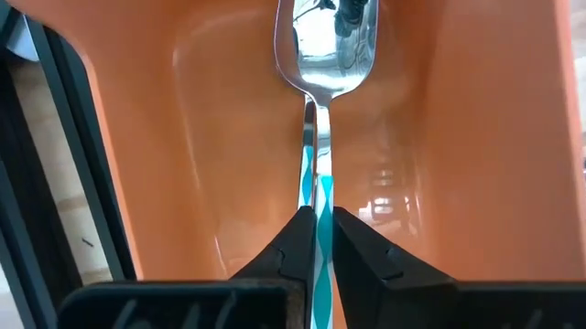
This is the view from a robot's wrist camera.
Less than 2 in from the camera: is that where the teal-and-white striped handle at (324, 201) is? no
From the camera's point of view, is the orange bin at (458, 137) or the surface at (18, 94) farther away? surface at (18, 94)
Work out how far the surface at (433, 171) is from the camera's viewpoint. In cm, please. 14.1
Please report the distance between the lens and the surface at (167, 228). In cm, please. 12.7
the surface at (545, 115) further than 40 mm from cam yes
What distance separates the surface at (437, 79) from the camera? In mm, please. 125
